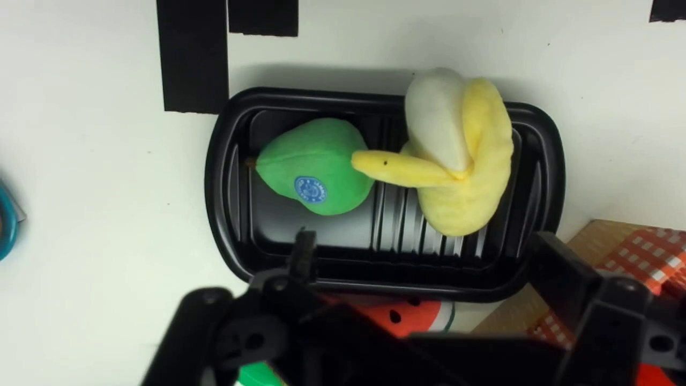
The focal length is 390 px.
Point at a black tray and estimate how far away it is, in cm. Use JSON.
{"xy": [337, 238], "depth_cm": 32.5}
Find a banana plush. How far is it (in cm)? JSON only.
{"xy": [463, 209], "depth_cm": 24.1}
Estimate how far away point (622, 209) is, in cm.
30.9
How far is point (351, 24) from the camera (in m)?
0.278
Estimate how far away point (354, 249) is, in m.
0.327
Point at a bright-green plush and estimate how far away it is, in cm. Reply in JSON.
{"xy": [321, 166], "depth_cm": 24.6}
